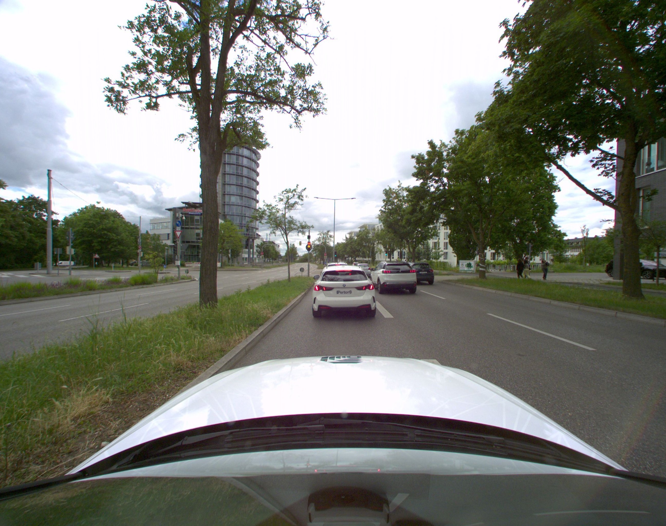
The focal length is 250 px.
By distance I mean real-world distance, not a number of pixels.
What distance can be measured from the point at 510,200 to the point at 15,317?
72.6ft

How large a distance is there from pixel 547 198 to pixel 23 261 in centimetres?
10058

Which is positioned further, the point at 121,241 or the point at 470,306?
the point at 121,241

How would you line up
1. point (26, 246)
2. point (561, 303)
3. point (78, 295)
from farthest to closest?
1. point (26, 246)
2. point (78, 295)
3. point (561, 303)

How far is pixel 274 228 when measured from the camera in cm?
1553

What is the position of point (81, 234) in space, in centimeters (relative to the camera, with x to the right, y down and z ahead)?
(-4712, -499, 4590)

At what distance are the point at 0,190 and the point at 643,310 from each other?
4064 centimetres

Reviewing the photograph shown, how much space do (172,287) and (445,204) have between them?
20867mm

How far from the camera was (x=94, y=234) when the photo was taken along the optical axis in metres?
46.1

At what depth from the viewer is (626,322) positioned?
19.6 feet

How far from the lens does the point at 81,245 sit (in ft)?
152

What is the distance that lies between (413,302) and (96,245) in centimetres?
6010

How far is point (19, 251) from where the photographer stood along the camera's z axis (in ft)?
177

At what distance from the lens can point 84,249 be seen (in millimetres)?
47731

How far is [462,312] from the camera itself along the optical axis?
7385mm

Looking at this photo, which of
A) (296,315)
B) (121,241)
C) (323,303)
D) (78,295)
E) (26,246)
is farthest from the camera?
(26,246)

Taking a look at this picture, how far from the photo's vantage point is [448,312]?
7495 mm

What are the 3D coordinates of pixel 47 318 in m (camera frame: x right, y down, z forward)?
(-8.64, 1.66, 7.41)

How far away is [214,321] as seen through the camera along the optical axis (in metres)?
5.39

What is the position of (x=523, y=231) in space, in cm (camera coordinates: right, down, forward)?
(2189, -354, 2937)

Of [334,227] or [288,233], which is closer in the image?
[288,233]

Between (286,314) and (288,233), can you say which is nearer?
(286,314)

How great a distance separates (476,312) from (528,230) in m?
29.1
